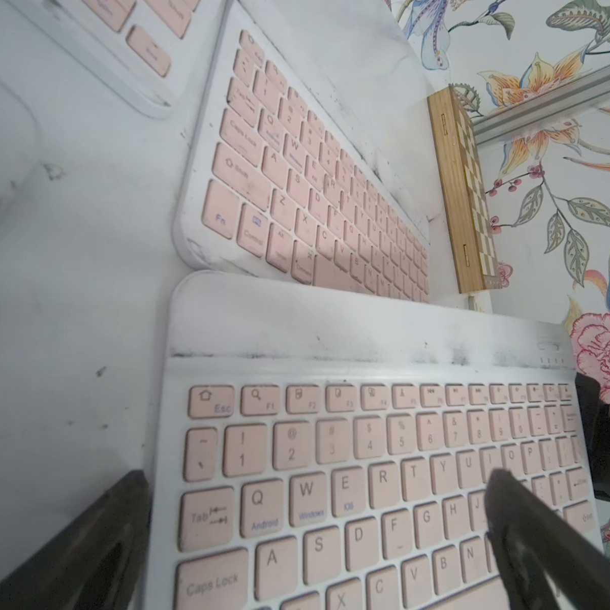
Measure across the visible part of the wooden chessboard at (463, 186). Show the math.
Actual size ≈ 23.8 cm
Edge pixels: (447, 87), (480, 290)
Apparent size = sqrt((480 - 447)^2 + (290 - 87)^2) = 206 px
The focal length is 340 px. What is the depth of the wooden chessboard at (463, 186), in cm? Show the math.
Depth = focal length * actual size / apparent size = 340 * 23.8 / 206 = 39.3 cm
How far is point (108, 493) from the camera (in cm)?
8.3
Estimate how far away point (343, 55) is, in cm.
24.5
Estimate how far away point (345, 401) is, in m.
0.13
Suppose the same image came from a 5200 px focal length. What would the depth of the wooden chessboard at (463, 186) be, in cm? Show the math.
Depth = focal length * actual size / apparent size = 5200 * 23.8 / 206 = 600.8 cm
